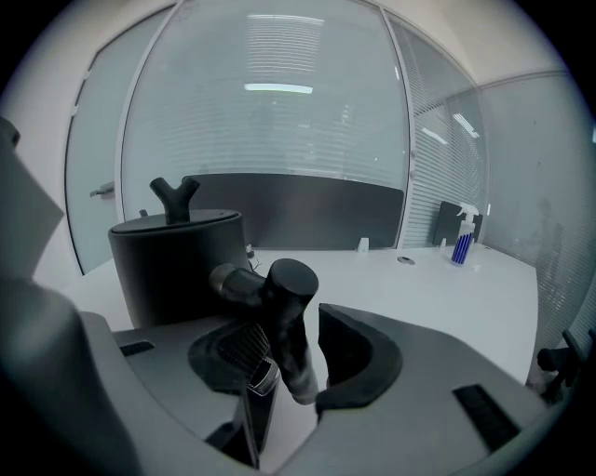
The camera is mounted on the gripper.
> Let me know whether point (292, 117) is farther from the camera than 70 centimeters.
no
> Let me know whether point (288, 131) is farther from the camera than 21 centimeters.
yes
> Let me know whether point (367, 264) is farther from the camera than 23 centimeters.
yes
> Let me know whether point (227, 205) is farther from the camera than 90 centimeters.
no
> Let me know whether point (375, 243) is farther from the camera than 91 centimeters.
no
